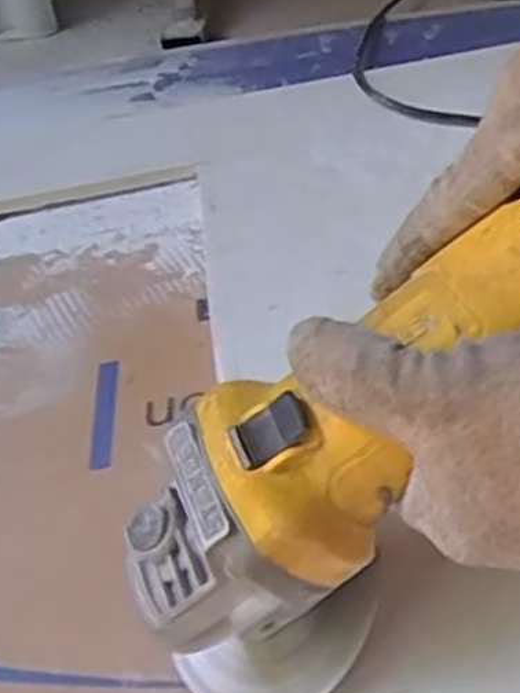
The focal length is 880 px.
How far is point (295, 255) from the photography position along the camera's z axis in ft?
1.844

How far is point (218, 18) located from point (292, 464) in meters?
0.622

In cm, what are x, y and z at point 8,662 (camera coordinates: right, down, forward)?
(-10.6, 13.3, 42.4)

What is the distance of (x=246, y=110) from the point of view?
27.01 inches

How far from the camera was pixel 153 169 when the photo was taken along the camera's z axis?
0.643 metres

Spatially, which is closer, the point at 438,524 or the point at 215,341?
the point at 438,524

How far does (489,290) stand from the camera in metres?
0.279

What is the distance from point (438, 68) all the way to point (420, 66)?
0.59 inches

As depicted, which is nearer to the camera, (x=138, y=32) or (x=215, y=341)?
(x=215, y=341)

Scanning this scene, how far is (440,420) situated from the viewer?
259 mm

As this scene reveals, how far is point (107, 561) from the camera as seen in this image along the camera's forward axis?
450 mm

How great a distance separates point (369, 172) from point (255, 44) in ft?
0.786

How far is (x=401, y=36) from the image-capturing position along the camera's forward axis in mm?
743

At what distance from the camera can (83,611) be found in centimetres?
43.1

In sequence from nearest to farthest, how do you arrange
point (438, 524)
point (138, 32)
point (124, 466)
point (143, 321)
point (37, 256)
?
1. point (438, 524)
2. point (124, 466)
3. point (143, 321)
4. point (37, 256)
5. point (138, 32)

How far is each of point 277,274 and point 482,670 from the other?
10.63 inches

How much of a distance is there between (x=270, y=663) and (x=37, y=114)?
52.3cm

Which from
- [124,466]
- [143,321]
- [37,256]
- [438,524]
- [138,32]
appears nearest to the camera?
[438,524]

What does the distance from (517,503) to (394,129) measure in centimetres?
40.5

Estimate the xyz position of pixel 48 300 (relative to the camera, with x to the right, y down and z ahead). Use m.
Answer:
(-0.132, -0.032, 0.584)

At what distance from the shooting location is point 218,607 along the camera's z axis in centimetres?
32.8

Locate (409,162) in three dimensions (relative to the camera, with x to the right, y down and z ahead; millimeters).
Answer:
(104, -128, 594)
